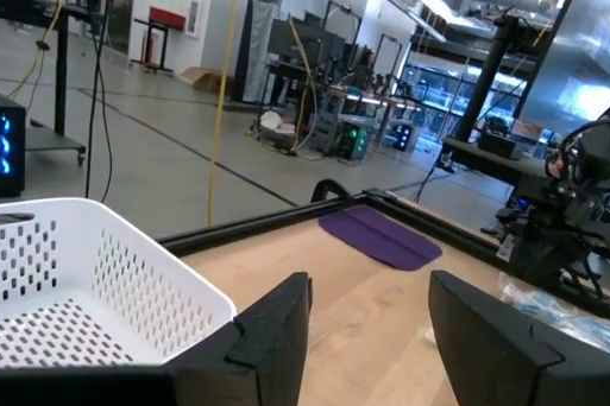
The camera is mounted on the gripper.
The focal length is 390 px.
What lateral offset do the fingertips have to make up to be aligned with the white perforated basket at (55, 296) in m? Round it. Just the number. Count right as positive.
-0.24

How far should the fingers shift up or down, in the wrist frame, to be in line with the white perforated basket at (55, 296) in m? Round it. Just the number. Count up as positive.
-0.12

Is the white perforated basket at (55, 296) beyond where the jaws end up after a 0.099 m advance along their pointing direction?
yes

